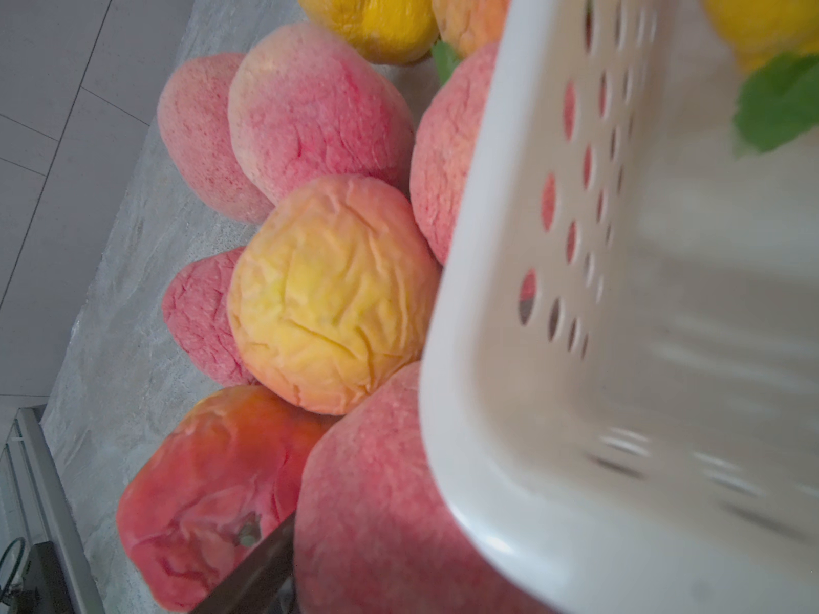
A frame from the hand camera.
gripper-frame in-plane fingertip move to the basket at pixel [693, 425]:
6.6cm to the right, 2.1cm up
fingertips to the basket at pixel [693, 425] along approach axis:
1.3cm
